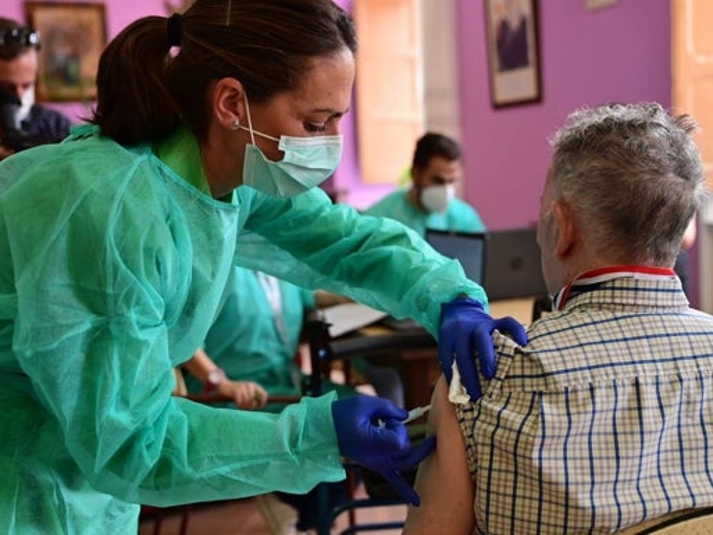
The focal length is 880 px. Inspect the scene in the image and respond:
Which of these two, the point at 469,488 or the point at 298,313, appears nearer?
the point at 469,488

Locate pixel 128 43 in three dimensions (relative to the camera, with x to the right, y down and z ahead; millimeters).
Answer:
(-279, -274, 1079)

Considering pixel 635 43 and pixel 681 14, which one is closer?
pixel 681 14

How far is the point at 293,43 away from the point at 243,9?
8cm

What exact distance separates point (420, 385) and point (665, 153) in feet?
5.24

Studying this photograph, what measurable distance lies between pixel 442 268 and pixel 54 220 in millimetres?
602

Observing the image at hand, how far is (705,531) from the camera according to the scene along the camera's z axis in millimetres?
885

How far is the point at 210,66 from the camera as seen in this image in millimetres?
1071

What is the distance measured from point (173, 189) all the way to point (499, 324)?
1.42ft

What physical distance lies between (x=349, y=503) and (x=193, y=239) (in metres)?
1.05

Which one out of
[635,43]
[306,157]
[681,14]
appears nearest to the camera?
[306,157]

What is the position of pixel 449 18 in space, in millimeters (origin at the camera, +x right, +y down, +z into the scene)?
(559, -1493, 5290)

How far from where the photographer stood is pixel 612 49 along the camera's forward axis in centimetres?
404

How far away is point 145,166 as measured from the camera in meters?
1.04

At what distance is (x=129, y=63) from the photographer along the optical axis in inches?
42.1

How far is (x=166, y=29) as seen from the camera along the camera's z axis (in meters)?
1.10

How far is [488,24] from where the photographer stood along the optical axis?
5.02 m

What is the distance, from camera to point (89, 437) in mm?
937

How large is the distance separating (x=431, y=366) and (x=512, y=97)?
2.71 metres

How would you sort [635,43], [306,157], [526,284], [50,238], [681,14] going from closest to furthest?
[50,238], [306,157], [526,284], [681,14], [635,43]

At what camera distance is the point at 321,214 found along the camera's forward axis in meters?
1.40

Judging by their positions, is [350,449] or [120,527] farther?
[120,527]

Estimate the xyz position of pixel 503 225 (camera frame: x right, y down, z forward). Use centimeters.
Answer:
(85, -24, 507)
